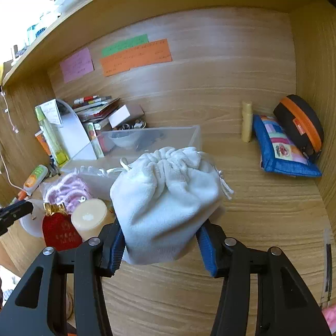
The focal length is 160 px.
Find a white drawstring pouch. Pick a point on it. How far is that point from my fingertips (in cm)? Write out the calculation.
Where the fingertips would meet: pixel (162, 216), depth ~ 12.9 cm
White drawstring pouch: pixel (168, 196), depth ~ 8.5 cm
Ahead = object depth - fingertip depth = 8.5 - 12.9 = -4.4 cm
Right of the fingertips ~ 0.3 cm
Down from the fingertips ~ -2.3 cm
Total distance = sqrt(ahead**2 + right**2 + down**2) = sqrt((-4.4)**2 + 0.3**2 + (-2.3)**2) = 5.0 cm
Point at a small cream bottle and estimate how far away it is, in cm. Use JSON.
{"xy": [246, 121], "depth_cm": 31.7}
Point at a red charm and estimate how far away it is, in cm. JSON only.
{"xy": [60, 229], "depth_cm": 20.4}
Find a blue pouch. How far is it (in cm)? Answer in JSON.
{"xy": [282, 147], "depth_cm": 21.7}
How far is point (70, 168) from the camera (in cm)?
31.3
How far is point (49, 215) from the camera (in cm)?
20.4
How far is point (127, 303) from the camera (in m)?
0.14
